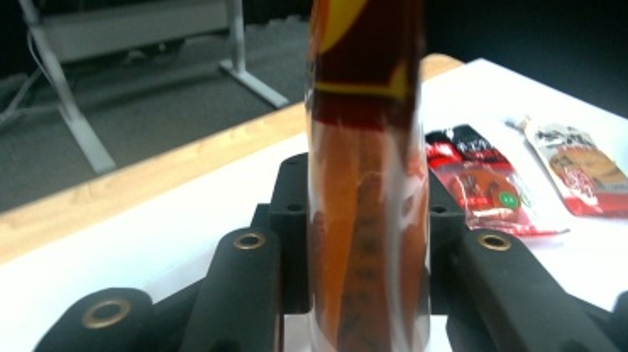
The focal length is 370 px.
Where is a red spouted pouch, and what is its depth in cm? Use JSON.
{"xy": [598, 192], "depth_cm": 35.0}
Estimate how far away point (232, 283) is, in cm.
6.6
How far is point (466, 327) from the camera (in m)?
0.075
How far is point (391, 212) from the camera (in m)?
0.065
